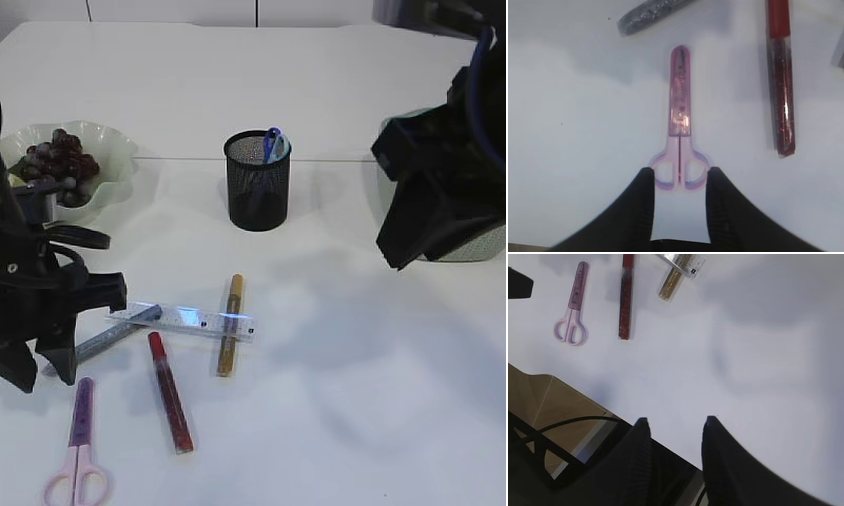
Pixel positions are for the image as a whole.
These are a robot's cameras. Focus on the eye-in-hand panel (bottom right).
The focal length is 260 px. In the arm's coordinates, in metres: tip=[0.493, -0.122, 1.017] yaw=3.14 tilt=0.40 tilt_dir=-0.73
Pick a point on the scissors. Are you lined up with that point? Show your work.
Scissors: pixel (573, 306)
Spot straight below the gripper: (723, 361)
Gap right in the picture ≈ -0.223 m
Gap up in the picture ≈ 0.074 m
Picture right, in the arm's axes = (cos(yaw), sin(yaw)) = (cos(3.14), sin(3.14)) = (-1.000, 0.002)
Picture up, in the arm's axes = (-sin(yaw), cos(yaw)) = (-0.002, -1.000)
Move = gap right * picture right + gap up * picture up = -0.223 * (-1.000, 0.002) + 0.074 * (-0.002, -1.000) = (0.223, -0.074) m
New position = tip + move = (0.493, -0.122) + (0.223, -0.074) = (0.716, -0.196) m
Length of the move = sqrt(0.223^2 + (-0.074)^2) = 0.235 m
Lined up (within 0.02 m)? 0.235 >= 0.02, so no
